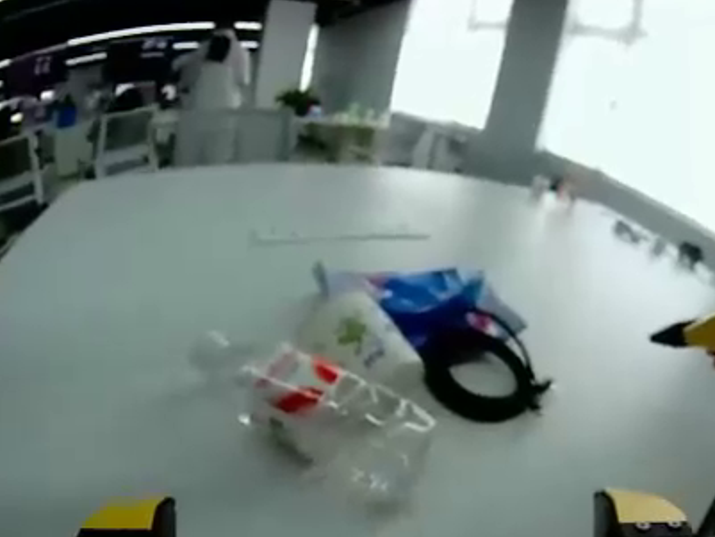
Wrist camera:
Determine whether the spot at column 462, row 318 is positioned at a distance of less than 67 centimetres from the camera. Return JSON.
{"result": true}
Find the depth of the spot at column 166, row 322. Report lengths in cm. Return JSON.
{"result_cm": 33.5}
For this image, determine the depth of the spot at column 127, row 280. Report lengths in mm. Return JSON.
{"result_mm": 396}
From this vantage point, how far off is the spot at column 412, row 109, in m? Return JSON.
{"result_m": 4.035}
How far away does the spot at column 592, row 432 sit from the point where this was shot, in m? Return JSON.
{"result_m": 0.268}
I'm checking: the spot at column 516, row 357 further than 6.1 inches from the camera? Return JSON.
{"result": true}
